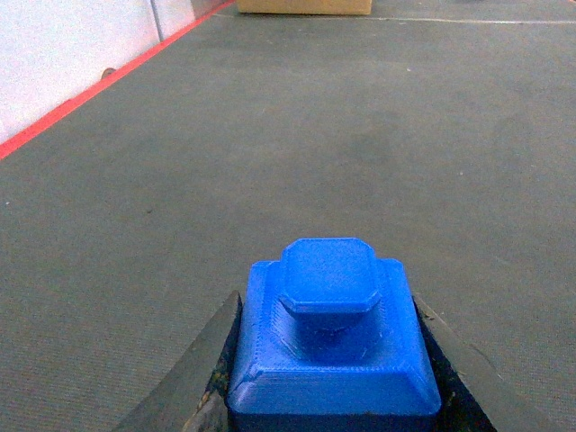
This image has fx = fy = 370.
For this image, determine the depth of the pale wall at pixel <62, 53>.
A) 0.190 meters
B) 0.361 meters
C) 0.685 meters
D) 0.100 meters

C) 0.685 meters

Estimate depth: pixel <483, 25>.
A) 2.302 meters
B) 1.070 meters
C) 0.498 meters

B) 1.070 meters

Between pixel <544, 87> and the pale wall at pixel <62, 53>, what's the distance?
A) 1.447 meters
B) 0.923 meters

B) 0.923 meters

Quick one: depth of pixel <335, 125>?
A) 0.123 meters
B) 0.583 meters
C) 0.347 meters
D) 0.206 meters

B) 0.583 meters

